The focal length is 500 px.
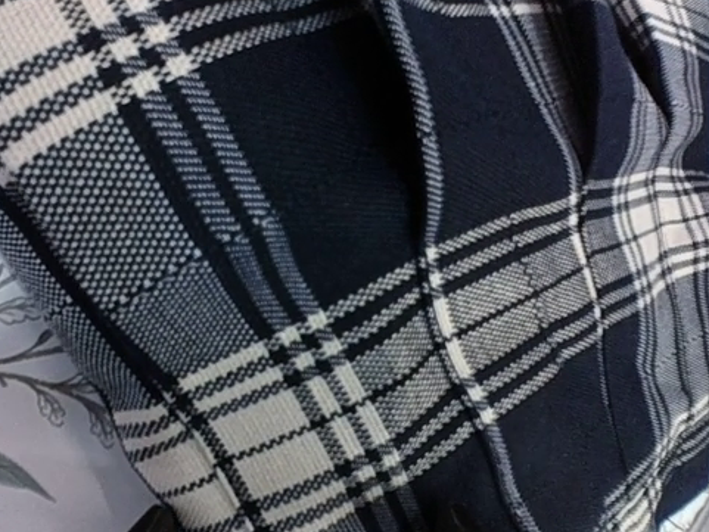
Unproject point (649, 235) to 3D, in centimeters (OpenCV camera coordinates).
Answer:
(10.1, -1.1, 15.2)

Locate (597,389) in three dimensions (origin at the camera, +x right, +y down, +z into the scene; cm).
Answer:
(6.8, 3.3, 12.5)

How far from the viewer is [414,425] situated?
0.094 meters

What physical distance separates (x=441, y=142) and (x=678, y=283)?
0.393 feet

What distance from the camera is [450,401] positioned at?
99mm

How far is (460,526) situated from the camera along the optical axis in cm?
8.2

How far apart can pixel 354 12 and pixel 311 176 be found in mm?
40

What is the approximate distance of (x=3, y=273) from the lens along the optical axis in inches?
3.25

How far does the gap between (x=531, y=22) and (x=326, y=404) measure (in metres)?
0.119

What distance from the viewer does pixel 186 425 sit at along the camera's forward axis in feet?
0.254

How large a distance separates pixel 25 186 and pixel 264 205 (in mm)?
39

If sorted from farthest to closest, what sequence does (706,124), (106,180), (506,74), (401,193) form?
(706,124) → (506,74) → (401,193) → (106,180)

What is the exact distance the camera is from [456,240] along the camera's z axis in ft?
0.337

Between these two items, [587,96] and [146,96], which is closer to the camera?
[146,96]

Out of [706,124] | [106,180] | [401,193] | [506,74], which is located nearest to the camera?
[106,180]

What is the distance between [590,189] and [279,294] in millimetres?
100

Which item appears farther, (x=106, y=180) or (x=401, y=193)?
(x=401, y=193)

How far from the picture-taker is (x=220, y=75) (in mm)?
78

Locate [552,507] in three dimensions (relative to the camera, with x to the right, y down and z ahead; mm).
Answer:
(50, 59, 108)

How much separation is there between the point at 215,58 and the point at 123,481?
0.283 feet

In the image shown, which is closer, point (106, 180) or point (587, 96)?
point (106, 180)

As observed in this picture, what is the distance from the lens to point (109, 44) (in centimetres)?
6.8

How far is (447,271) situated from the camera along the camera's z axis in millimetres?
101
